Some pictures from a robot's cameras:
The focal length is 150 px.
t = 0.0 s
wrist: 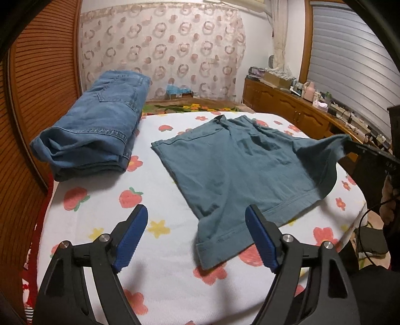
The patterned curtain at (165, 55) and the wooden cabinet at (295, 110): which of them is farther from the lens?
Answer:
patterned curtain
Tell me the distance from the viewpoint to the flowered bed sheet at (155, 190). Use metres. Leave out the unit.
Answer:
0.208
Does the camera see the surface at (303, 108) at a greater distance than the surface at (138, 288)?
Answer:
Yes.
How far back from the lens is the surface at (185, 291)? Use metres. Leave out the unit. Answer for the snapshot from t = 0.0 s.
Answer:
0.112
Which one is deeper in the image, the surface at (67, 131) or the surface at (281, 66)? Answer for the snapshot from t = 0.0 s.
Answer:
surface at (281, 66)
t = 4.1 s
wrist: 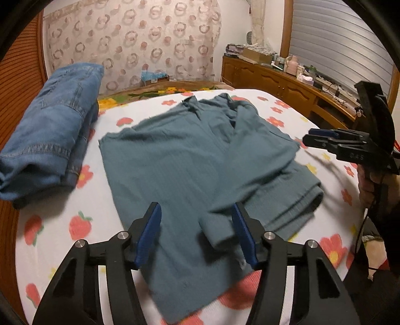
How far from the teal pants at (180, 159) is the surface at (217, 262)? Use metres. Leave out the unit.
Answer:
0.122
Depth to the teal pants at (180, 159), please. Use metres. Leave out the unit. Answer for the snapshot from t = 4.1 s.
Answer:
0.188
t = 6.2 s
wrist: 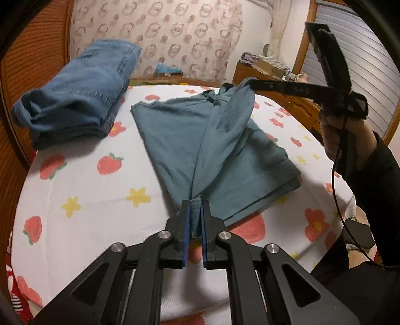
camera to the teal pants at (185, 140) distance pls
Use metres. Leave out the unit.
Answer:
0.213
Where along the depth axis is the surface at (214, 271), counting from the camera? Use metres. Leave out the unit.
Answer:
0.109
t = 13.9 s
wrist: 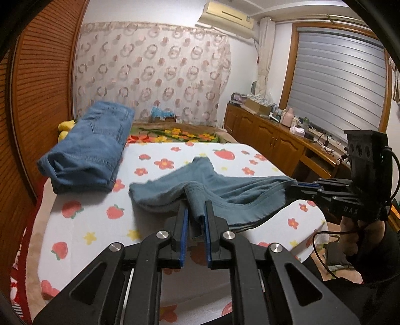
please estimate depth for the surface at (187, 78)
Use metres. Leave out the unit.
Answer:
1.857
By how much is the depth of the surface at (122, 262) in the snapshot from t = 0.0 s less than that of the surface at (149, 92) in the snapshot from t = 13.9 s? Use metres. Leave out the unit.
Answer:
1.745
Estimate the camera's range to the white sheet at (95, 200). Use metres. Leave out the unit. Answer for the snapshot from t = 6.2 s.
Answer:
0.132
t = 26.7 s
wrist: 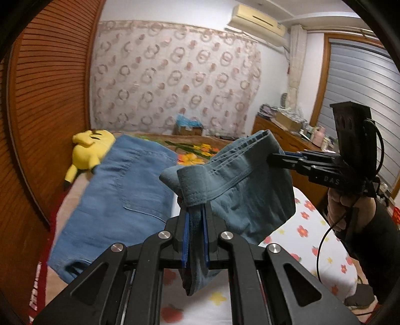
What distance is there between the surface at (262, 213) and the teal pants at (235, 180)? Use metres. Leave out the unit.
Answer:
0.053
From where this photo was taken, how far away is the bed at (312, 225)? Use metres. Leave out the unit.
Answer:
0.341
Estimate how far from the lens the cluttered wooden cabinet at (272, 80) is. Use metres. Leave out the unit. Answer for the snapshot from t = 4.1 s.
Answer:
1.251
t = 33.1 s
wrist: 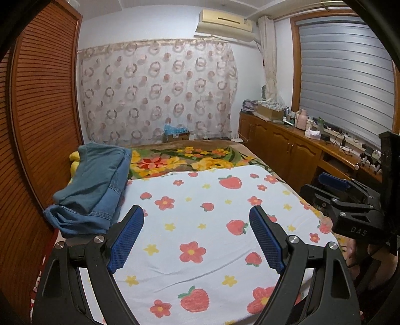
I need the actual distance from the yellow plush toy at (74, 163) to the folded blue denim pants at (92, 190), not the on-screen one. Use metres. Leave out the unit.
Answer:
0.759
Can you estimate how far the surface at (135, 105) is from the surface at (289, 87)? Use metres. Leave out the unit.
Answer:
2.055
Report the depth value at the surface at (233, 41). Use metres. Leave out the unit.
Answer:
1.643
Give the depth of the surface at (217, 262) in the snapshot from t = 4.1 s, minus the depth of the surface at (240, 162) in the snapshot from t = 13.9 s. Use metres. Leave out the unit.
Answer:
-0.383
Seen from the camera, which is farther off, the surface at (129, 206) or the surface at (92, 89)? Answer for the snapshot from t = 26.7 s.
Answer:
surface at (92, 89)
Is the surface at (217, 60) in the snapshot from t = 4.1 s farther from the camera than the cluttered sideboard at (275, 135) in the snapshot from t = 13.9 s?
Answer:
Yes.
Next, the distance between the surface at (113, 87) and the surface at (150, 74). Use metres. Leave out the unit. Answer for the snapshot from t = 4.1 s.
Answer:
0.480
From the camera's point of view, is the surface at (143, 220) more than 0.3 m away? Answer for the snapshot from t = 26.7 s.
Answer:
No.
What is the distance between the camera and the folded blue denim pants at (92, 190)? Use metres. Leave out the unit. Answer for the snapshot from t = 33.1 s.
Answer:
0.281
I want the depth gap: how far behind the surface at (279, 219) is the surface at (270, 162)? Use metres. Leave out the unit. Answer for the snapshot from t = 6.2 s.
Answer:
0.048
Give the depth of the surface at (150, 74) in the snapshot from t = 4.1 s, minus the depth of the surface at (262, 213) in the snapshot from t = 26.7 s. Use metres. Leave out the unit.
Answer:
1.386
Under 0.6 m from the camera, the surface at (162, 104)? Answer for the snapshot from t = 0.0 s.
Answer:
No.
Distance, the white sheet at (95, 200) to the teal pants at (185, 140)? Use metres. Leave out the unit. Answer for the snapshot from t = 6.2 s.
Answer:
0.139
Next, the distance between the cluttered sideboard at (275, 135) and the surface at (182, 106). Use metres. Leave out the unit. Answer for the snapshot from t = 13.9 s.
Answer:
1.281
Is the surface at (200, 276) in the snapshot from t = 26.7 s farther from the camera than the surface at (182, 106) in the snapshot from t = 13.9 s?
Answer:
No.
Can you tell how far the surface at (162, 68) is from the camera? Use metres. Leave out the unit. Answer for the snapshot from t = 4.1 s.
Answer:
1.604
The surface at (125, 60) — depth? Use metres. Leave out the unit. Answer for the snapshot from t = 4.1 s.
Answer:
1.354
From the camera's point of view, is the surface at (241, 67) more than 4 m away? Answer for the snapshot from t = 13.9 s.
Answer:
No.
